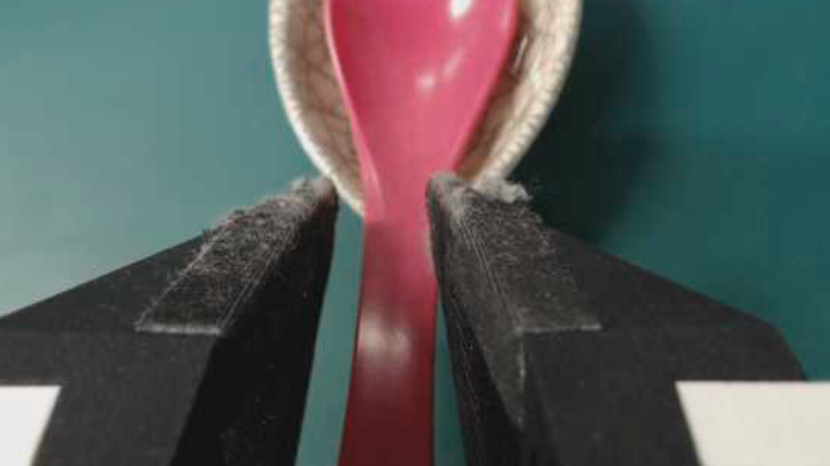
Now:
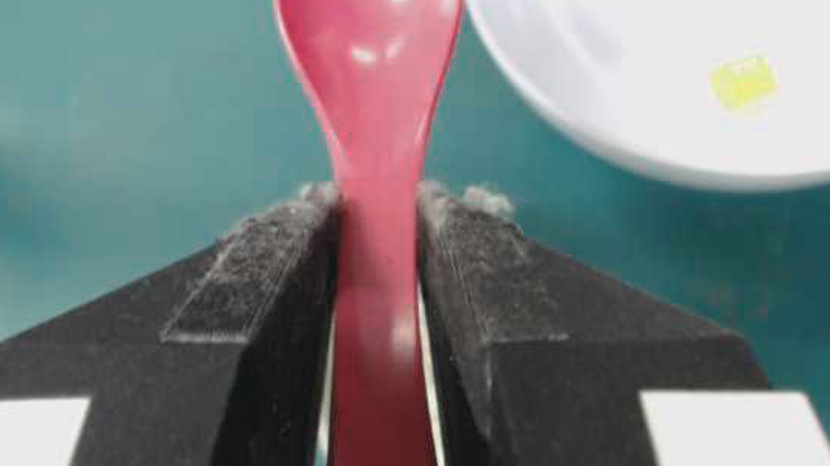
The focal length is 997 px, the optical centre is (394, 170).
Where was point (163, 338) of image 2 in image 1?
on the gripper
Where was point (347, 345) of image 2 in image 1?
moved
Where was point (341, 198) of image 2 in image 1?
moved
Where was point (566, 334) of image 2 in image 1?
on the gripper
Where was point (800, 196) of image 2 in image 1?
out of view
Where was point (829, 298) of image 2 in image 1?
out of view
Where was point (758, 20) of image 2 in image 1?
out of view
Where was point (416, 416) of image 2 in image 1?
moved
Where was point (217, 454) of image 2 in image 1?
on the gripper
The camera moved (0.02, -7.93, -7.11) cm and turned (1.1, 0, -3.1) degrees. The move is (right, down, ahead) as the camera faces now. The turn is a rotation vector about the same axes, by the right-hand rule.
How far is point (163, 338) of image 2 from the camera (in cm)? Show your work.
Match in image 1: it moves with the camera, so can't triangulate
Depth by eye ≈ 8.5 cm
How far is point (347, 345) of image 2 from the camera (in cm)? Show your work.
Match in image 1: it moved, so can't triangulate
Depth by eye ≈ 13.3 cm
